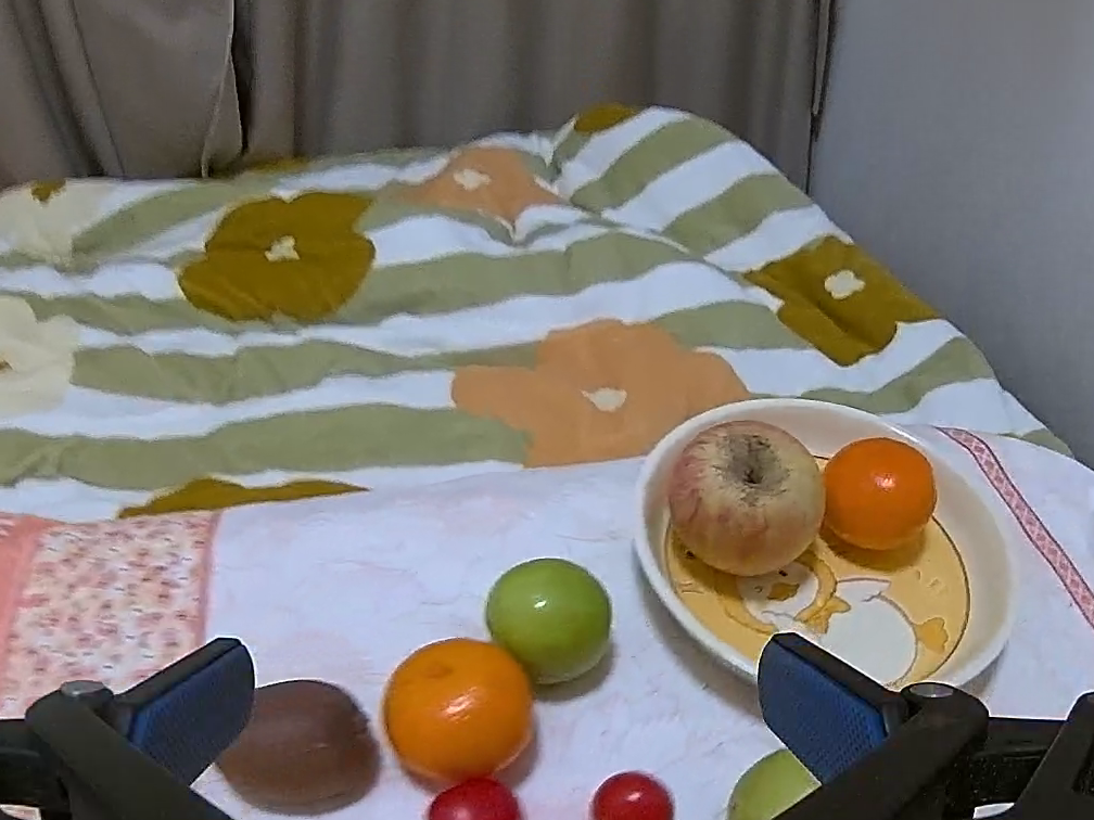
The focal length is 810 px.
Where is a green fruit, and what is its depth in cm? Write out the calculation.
Pixel: (546, 611)
Endpoints: (506, 572), (597, 662)
Apparent span = √((597 − 506)² + (662 − 572)²) = 128 px
Physical span ≈ 5.2 cm
Depth = focal length × physical span / apparent span = 810 × 5.2 / 128 = 32.9 cm
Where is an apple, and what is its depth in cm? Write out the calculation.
Pixel: (745, 488)
Endpoints: (739, 421), (752, 573)
Apparent span = √((752 − 739)² + (573 − 421)²) = 153 px
Physical span ≈ 6.9 cm
Depth = focal length × physical span / apparent span = 810 × 6.9 / 153 = 36.5 cm
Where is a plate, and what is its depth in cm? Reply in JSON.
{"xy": [926, 611], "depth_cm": 35.5}
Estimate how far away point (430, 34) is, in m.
1.22
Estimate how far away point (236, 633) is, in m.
0.36
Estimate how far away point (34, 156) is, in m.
1.14
